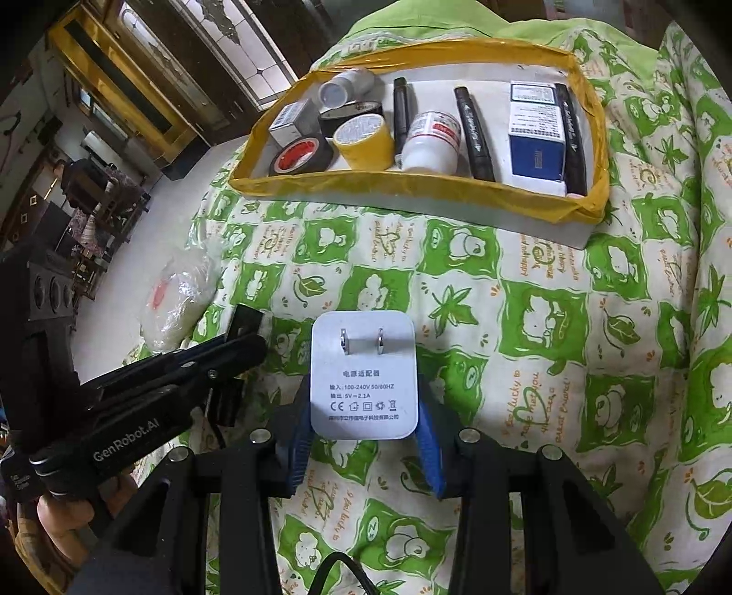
1. Determine the distance from the yellow-rimmed tray at [411, 187] to the green-and-white quilt at [526, 293]. (in centimetres)
Close to 8.1 cm.
2. Is the yellow-rimmed tray at [411, 187] in excess of 20 cm from the lens? True or false?
False.
3. nearer the camera? point [144, 332] or point [411, 478]
I'd say point [411, 478].
4. Please tell me the depth of the green-and-white quilt at [526, 293] as seen from the camera. (in centimetres)
It's 12.0 cm away.
5. In the actual world, point [411, 478] is how far from point [245, 445]? (in centimetres)
That's roughly 7.6 cm.
6. Compute the norm of the vector from point [144, 332] to point [437, 440]. (in centimetres)
They're about 27.9 cm apart.
